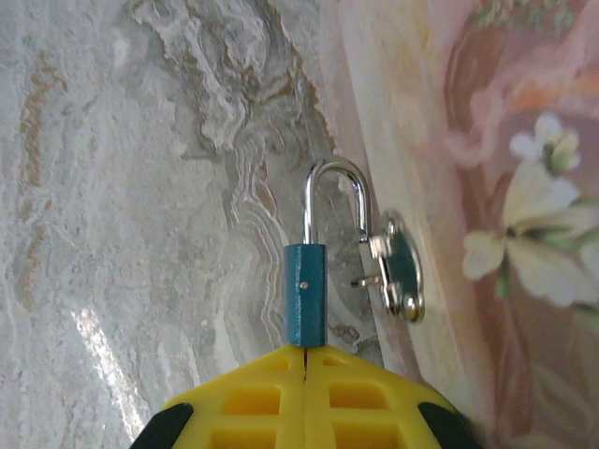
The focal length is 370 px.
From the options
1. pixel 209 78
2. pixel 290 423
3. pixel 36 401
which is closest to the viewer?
pixel 290 423

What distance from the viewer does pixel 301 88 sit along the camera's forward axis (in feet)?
0.562

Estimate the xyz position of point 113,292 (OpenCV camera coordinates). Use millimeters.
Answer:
(-77, 28, 150)

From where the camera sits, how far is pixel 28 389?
0.463 feet

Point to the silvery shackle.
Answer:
[311, 208]

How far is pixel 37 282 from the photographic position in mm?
152

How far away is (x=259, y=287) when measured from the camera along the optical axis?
0.149 m

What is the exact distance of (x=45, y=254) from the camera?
155mm

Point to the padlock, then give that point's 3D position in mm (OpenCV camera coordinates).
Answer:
[305,295], at (1, 17, 88)

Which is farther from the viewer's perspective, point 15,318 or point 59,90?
point 59,90

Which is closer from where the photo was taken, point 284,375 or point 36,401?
point 284,375

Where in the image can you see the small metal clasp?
(404, 267)

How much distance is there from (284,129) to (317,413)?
130 millimetres

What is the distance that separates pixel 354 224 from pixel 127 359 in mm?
106

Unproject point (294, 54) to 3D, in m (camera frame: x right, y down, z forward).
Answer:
(-0.003, -0.082, 0.176)

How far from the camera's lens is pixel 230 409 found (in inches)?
2.70

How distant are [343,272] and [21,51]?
0.631 ft

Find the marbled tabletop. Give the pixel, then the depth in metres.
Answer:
[112, 187], 0.161 metres

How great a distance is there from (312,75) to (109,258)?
123 millimetres

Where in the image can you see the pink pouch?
(524, 140)

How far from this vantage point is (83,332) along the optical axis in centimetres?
14.6

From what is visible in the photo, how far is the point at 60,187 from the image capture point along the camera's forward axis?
162 millimetres
